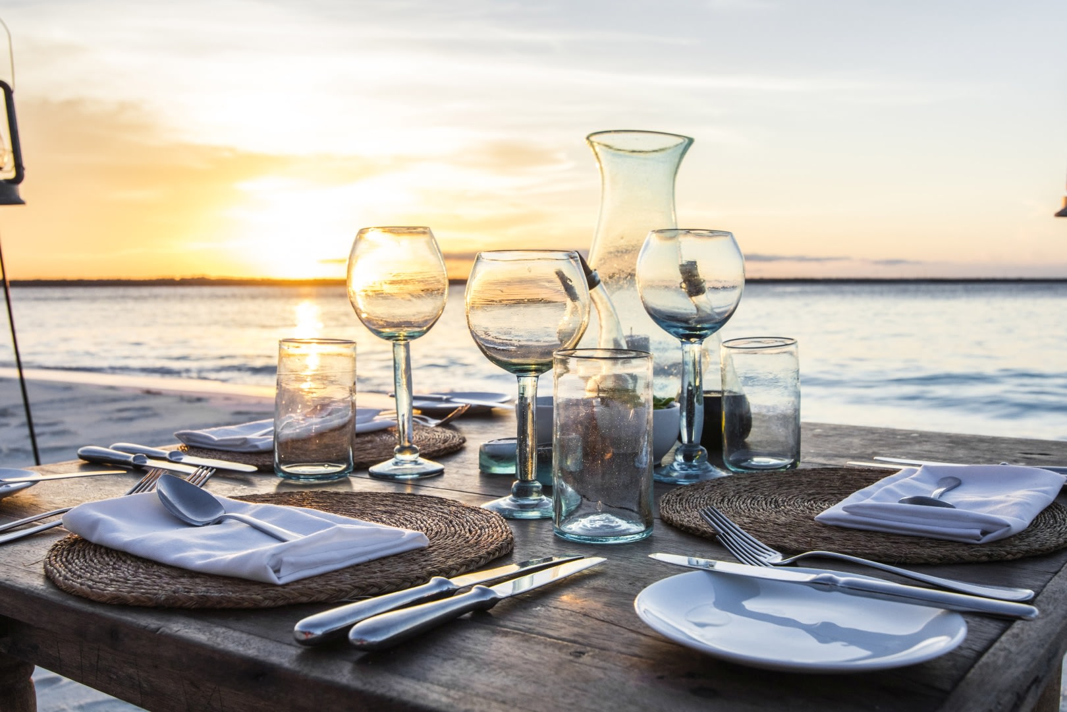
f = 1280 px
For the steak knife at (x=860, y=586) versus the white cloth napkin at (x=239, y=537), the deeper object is the white cloth napkin.
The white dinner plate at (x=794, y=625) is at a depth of 708mm.
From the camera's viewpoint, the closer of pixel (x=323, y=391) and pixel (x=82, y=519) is pixel (x=82, y=519).
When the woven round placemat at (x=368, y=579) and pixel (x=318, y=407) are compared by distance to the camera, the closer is the woven round placemat at (x=368, y=579).
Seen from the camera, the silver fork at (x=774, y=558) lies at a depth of 836mm.
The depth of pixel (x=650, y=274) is 1143mm.
